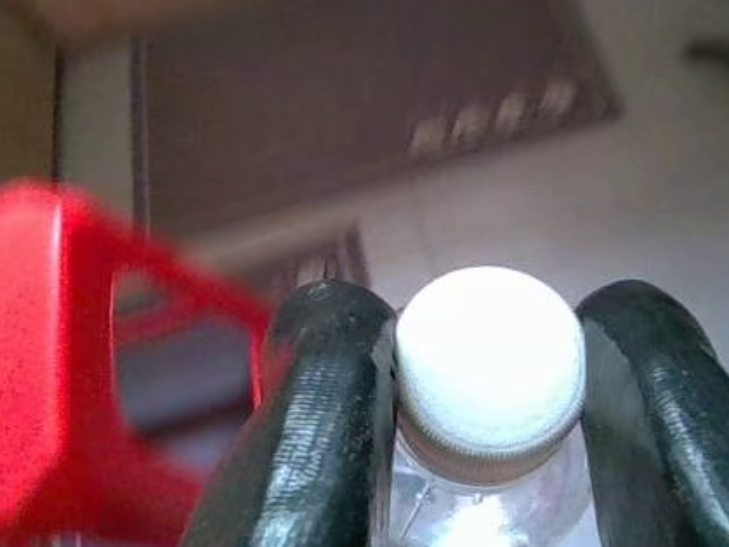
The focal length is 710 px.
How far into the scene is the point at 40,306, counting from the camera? roughly 483 millimetres
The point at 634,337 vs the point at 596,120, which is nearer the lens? the point at 634,337
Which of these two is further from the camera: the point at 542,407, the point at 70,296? the point at 70,296
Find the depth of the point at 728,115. roughly 892 millimetres
